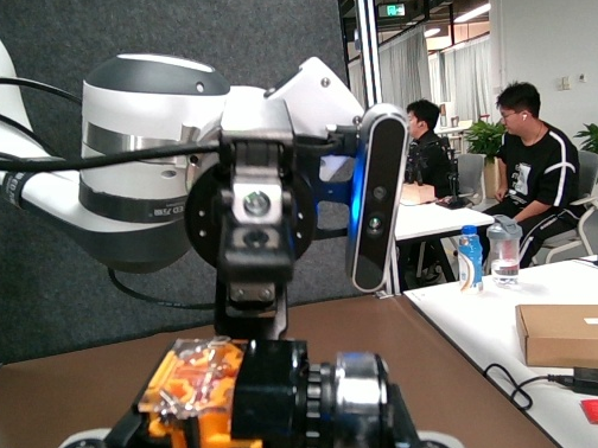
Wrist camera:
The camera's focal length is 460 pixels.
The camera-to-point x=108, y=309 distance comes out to 131.7 cm.
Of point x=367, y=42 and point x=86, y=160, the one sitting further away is point x=367, y=42.
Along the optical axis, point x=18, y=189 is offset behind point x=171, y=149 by 9.8 cm.
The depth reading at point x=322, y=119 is 23.9 cm.
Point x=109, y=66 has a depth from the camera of 26.7 cm.
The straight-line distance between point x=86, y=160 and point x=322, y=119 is 12.8 cm.
